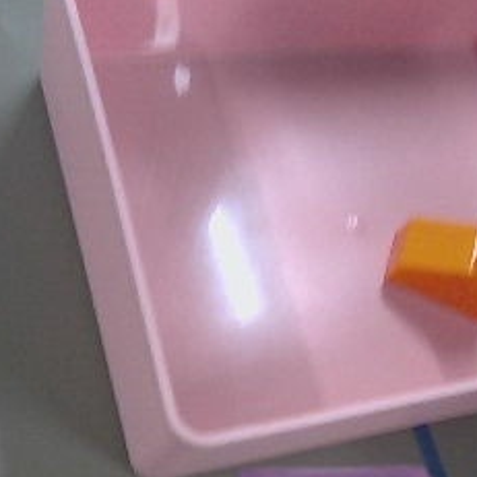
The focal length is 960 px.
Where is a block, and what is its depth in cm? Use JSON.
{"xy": [465, 267], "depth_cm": 49.8}
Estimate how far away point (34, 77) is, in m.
0.483
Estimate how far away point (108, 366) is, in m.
0.444
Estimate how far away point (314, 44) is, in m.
0.549
